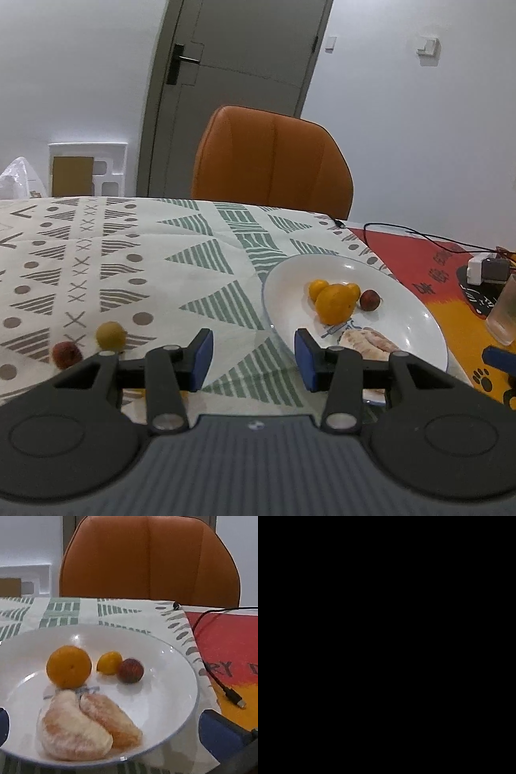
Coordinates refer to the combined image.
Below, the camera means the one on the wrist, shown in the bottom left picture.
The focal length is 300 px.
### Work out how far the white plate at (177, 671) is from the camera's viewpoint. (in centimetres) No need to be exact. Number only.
27

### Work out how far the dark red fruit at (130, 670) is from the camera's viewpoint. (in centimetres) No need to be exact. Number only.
29

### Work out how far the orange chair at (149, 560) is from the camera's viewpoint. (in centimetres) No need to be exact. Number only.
79

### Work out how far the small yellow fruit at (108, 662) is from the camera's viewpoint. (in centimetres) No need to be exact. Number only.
30

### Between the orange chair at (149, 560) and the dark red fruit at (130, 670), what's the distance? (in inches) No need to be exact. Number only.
22

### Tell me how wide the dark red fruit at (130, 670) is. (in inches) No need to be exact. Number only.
1

